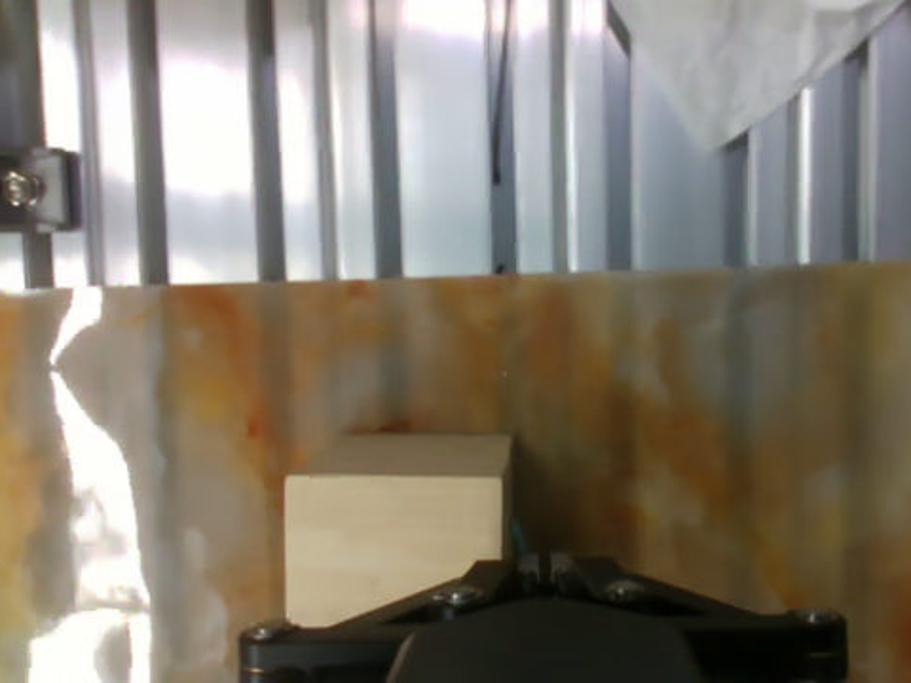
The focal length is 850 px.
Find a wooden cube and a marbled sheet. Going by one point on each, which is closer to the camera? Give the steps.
Wooden cube: at (397, 501), depth ~ 21.8 cm
Marbled sheet: at (845, 437), depth ~ 29.8 cm
Depths: 21.8 < 29.8
Closer to the camera: wooden cube
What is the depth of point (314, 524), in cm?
21.9
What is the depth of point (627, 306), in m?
0.295
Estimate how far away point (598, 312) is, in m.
0.295
